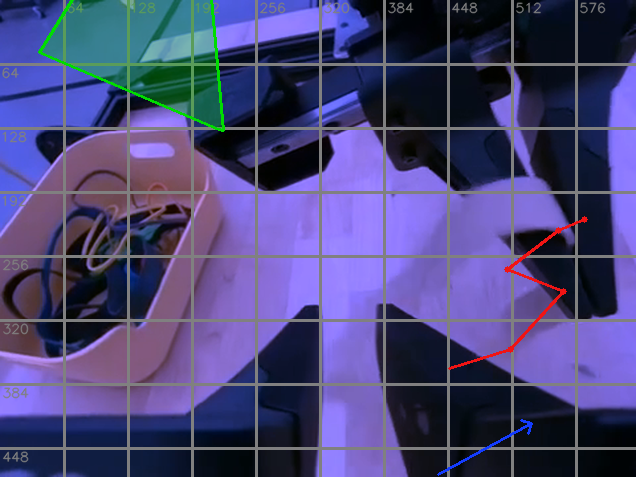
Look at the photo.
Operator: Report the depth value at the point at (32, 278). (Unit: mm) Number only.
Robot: 323
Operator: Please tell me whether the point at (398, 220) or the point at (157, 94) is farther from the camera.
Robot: point at (157, 94)
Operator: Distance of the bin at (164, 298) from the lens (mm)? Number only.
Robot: 287
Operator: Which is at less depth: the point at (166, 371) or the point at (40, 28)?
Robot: point at (166, 371)
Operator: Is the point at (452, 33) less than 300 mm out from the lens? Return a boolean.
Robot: True
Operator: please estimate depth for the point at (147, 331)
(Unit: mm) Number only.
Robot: 272
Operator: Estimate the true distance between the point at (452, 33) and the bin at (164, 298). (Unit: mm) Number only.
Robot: 239
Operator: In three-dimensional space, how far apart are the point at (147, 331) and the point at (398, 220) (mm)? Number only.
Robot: 199
